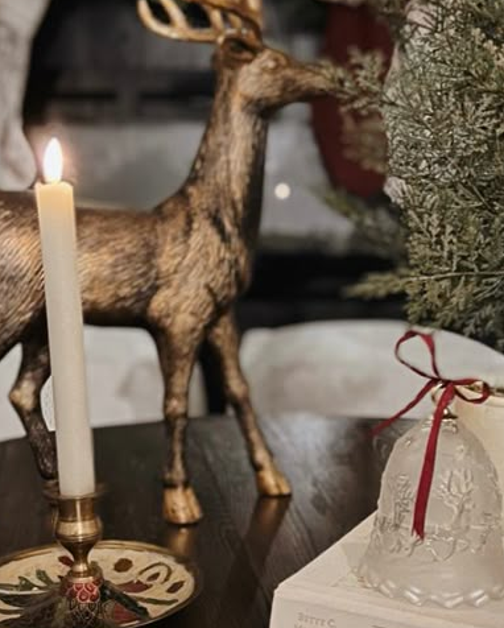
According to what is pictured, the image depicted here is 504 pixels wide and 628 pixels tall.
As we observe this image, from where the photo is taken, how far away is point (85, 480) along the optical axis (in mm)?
700

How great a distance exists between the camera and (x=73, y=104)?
3295 millimetres

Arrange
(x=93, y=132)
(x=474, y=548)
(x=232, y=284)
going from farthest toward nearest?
(x=93, y=132) → (x=232, y=284) → (x=474, y=548)

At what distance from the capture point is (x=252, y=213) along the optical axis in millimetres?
1043

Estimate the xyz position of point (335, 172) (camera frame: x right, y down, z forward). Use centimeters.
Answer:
(26, -43, 318)

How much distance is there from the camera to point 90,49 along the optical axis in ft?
10.7

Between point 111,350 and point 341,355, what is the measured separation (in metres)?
0.48

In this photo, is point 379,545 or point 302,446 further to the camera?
point 302,446

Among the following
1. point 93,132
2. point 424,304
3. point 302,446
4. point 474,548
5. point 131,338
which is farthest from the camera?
point 93,132

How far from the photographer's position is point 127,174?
130 inches

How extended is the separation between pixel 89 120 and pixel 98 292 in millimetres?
2425

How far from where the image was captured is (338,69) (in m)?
0.95

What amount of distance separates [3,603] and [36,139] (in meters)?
2.60

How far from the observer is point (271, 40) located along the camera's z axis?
10.5 feet

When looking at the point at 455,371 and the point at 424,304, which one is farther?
the point at 455,371

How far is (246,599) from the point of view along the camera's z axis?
79 centimetres

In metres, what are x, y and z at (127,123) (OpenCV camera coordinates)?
(-0.39, -0.59, 3.29)

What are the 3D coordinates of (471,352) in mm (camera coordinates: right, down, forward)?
(270, 48, 1248)

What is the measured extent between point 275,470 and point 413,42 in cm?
45

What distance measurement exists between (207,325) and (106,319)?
0.34 feet

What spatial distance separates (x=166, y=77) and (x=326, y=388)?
1497mm

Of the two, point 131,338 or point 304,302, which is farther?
point 304,302

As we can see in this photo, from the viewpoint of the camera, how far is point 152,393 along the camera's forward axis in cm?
210
